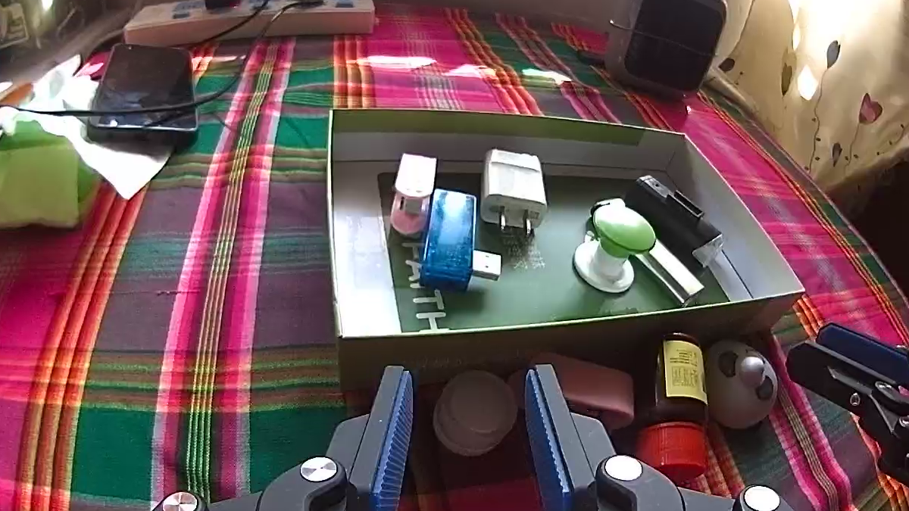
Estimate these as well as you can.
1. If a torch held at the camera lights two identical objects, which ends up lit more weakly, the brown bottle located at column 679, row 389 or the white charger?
the white charger
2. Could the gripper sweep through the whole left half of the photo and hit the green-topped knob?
no
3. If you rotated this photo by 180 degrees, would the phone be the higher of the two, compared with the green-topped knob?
no
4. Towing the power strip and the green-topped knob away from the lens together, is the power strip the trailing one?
no
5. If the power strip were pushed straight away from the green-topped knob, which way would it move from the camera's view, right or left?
left
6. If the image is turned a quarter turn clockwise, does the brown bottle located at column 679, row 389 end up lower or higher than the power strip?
lower
